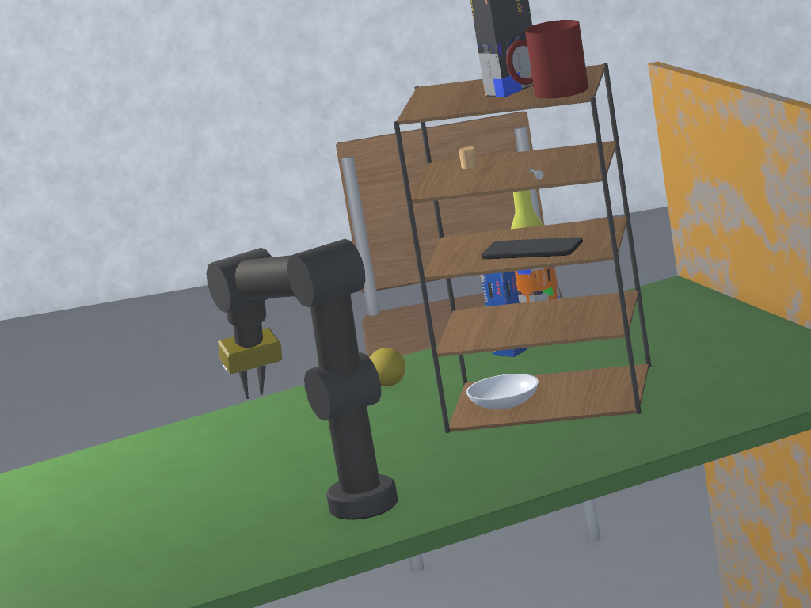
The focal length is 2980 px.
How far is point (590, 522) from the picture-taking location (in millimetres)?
6304

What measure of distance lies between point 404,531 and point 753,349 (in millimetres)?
843

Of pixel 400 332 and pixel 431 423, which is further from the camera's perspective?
pixel 400 332

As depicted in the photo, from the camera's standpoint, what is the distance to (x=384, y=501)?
456.2cm

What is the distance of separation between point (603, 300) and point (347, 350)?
62.8 cm

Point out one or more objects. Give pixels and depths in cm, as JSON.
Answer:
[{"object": "ball", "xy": [389, 366], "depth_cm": 511.1}, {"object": "bowl", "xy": [503, 390], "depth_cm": 498.4}]

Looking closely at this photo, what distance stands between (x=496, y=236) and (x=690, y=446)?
1.808 feet

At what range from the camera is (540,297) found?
17.052ft

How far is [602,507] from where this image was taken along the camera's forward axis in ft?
21.302

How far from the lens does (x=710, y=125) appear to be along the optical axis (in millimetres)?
5232

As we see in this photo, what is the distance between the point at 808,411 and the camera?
15.410 ft

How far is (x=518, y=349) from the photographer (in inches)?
204.62

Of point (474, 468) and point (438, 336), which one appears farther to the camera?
point (438, 336)

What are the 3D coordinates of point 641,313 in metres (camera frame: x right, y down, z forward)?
(0.395, 0.017, 4.995)

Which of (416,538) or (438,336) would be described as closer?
(416,538)

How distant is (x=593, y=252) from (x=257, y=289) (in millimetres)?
552

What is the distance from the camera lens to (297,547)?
176.77 inches

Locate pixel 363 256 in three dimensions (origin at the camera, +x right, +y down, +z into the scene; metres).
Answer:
(-0.092, -0.103, 6.504)
